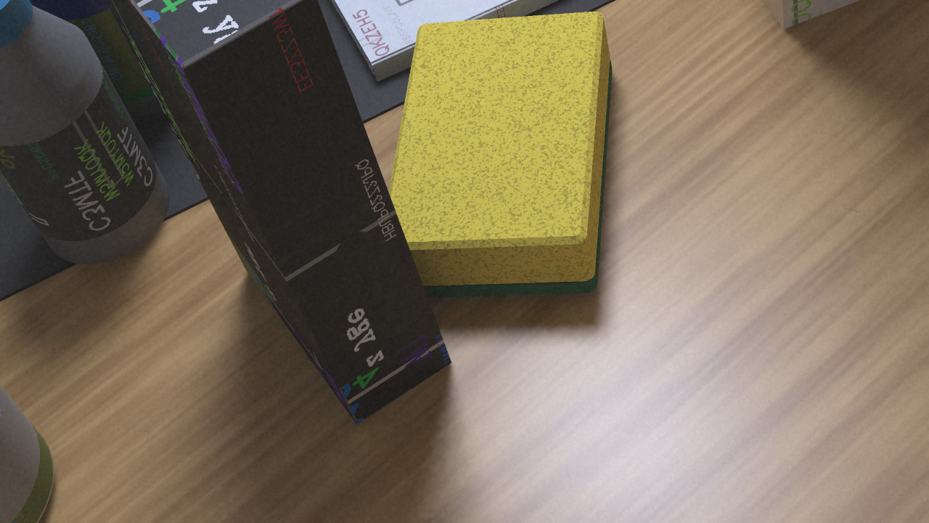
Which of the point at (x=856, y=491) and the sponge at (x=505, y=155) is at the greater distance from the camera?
The sponge at (x=505, y=155).
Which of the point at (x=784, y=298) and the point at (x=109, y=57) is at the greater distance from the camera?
The point at (x=109, y=57).
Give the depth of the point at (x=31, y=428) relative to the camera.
Approx. 509 mm.
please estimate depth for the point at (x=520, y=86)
Approx. 545 mm.
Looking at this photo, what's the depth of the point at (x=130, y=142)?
Approx. 554 mm.
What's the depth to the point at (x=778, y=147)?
Approx. 545 mm.
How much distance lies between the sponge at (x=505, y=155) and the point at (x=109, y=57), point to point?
Approx. 172 mm.
